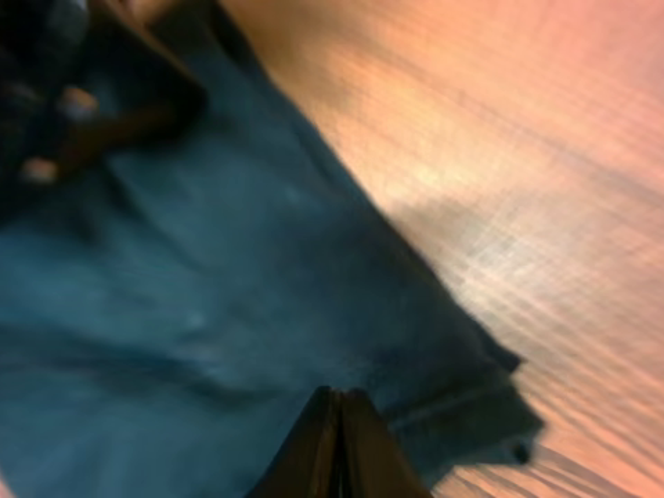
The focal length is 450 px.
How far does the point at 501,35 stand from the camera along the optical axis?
0.185m

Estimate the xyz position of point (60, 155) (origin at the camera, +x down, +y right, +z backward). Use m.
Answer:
(-0.024, -0.071, -0.118)

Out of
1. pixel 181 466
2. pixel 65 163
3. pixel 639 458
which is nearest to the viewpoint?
pixel 65 163

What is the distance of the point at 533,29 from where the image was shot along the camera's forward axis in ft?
0.602

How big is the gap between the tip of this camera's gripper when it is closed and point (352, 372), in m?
0.091

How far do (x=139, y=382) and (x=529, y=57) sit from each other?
0.714 ft

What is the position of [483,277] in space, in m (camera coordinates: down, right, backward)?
(0.011, 0.061, -0.180)

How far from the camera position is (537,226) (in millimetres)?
178

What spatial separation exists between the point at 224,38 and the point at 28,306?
15.5 cm

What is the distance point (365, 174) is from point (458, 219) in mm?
43

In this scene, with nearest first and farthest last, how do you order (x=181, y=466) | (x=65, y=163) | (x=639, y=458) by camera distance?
(x=65, y=163)
(x=639, y=458)
(x=181, y=466)

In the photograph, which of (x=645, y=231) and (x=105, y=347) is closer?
(x=645, y=231)

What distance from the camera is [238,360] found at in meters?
0.193

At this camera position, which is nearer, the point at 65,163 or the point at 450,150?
the point at 65,163

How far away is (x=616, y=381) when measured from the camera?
0.169 metres

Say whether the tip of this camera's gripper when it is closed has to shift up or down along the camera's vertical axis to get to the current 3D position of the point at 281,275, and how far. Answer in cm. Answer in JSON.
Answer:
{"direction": "up", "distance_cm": 2.3}

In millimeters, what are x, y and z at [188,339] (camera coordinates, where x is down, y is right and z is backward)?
(40, -63, -198)

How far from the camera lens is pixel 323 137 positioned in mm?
195

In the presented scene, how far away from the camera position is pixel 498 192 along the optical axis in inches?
7.12

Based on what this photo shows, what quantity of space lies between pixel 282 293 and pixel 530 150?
0.118m

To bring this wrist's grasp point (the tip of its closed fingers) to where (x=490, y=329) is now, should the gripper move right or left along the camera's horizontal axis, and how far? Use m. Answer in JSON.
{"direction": "right", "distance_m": 0.062}

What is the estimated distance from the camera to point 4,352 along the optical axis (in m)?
0.212

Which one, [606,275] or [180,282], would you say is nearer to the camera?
[606,275]

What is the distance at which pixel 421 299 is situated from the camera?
0.182 m

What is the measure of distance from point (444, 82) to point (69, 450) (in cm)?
23.1

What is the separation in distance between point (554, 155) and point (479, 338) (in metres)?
0.079

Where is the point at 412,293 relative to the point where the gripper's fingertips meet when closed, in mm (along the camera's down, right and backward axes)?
(-16, 32, -88)
